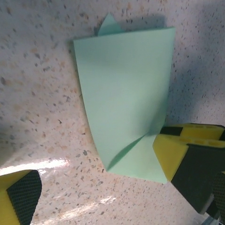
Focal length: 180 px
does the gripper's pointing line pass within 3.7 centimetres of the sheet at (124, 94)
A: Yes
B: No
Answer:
A: Yes
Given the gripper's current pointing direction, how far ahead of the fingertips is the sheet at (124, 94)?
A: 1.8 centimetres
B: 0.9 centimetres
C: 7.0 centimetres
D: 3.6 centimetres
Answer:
C: 7.0 centimetres
